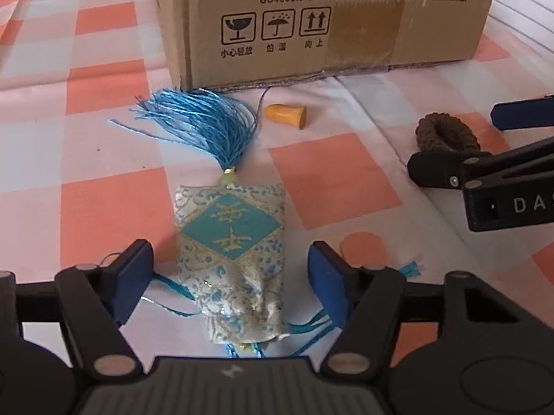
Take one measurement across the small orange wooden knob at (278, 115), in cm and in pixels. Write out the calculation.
Actual size ≈ 2.6 cm
Opposite edges: (262, 114), (307, 118)
Size in pixels = √((307 - 262)² + (118 - 114)²) = 45 px
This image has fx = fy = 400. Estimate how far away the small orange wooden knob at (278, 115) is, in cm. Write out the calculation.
Distance = focal length × actual size / size in pixels = 400 × 2.6 / 45 = 23.1 cm
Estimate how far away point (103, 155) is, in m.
0.207
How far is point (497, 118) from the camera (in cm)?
23.0
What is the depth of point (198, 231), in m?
0.149
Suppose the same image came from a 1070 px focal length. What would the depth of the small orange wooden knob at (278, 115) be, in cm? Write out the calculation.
Distance = focal length × actual size / size in pixels = 1070 × 2.6 / 45 = 61.8 cm
